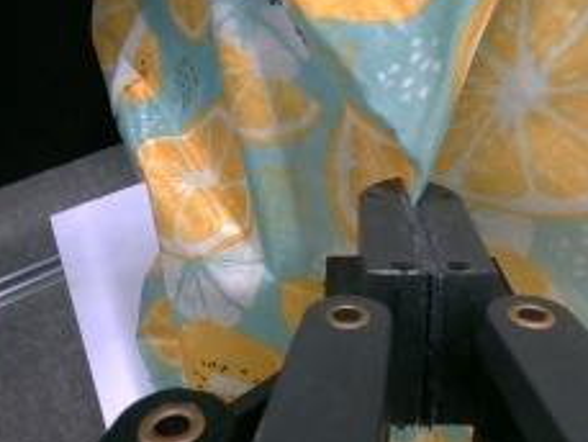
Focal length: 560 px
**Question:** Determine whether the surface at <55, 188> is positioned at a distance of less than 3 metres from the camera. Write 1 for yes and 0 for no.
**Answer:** 1

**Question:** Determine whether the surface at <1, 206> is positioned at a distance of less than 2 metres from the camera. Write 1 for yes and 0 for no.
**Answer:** 1

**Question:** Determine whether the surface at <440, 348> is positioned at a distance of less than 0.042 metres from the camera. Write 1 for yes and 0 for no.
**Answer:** 0

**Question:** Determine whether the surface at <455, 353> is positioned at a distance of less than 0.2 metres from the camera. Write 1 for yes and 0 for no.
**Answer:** 1

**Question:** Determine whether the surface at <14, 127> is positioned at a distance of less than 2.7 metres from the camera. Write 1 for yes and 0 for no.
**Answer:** 1

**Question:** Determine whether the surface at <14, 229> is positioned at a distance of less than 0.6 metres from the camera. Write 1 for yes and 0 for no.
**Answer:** 0

